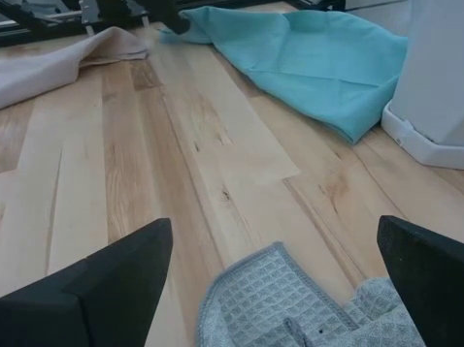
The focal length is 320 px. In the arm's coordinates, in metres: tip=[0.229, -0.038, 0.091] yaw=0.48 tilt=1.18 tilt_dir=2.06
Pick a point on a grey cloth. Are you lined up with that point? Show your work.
Grey cloth: at (267, 307)
Where the gripper would land if lowered straight down: (267, 332)
Offset right in the picture ~ 0.001 m
Offset up in the picture ~ 0.017 m
Picture right, in the arm's axes = (cos(yaw), sin(yaw)) = (cos(0.48), sin(0.48)) = (0.887, 0.462)
Picture up, in the arm's axes = (-sin(yaw), cos(yaw)) = (-0.462, 0.887)
Move = offset right * picture right + offset up * picture up = 0.001 * (0.887, 0.462) + 0.017 * (-0.462, 0.887) = (-0.007, 0.016) m
Target = tip + move = (0.229, -0.038) + (-0.007, 0.016) = (0.222, -0.022) m
Distance to move = sqrt((-0.007)**2 + 0.016**2) = 0.017 m
Lined up (within 0.02 m)? 0.017 < 0.02, so yes
